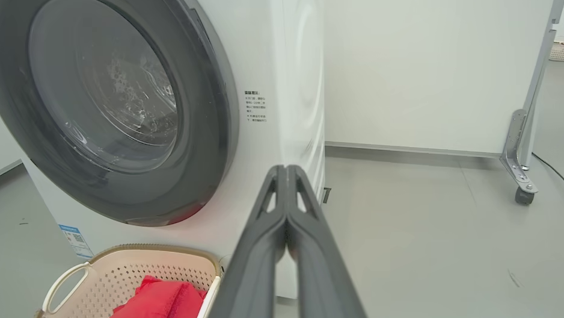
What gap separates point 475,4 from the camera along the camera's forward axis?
81.0 centimetres

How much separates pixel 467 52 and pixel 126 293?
3.541 feet

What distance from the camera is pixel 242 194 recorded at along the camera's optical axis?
0.485m

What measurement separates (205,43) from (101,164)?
0.990 feet

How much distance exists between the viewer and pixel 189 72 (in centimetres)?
36.8

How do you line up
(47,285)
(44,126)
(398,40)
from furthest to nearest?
(398,40) → (47,285) → (44,126)

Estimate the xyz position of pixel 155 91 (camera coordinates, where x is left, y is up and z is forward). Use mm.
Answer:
(192, 102, 444)

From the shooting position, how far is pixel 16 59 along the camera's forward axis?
0.414 m

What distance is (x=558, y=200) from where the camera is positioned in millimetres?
825

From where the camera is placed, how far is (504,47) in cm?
83.7

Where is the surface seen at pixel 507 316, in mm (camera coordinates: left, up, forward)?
(-425, -296, 541)

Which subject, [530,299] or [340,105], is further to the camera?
[340,105]

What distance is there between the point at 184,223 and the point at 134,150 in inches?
6.30

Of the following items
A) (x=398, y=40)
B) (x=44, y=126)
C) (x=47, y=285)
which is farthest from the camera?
(x=398, y=40)

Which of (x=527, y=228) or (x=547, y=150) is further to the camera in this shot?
(x=547, y=150)

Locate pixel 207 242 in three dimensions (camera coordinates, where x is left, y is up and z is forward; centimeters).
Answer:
(14.5, -16.0, 55.7)

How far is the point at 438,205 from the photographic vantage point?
0.856 m

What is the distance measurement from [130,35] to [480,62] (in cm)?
91.6

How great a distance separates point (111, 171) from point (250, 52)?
1.039ft

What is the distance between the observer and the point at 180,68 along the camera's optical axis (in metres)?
0.369

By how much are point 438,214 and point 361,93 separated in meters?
0.442

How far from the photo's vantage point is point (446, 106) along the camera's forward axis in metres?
0.944
